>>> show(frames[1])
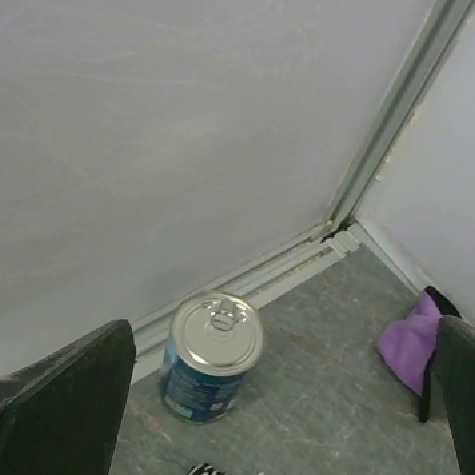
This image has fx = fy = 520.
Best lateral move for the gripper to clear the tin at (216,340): right.
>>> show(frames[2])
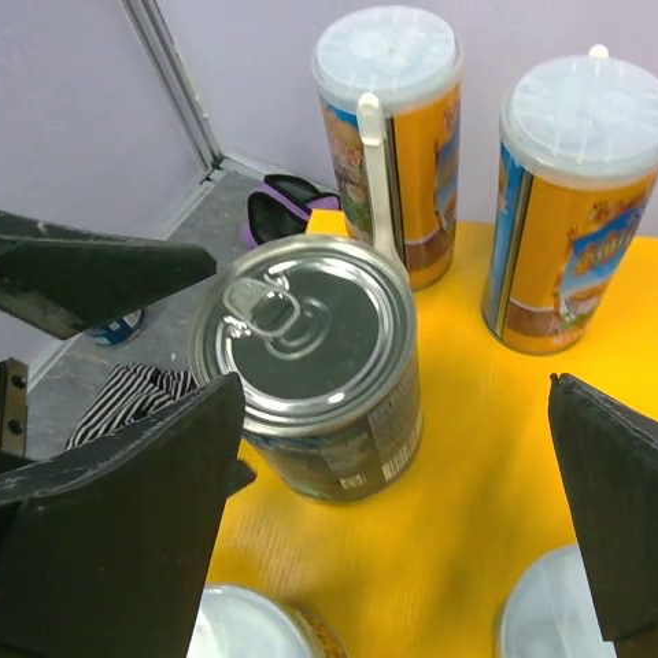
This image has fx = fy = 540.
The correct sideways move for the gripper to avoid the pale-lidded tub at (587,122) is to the left.
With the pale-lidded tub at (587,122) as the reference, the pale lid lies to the left in the picture.
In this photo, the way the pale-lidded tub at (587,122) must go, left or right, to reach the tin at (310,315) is left.
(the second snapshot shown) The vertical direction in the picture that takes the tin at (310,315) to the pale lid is up.
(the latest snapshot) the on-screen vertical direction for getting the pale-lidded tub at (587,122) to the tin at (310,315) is down
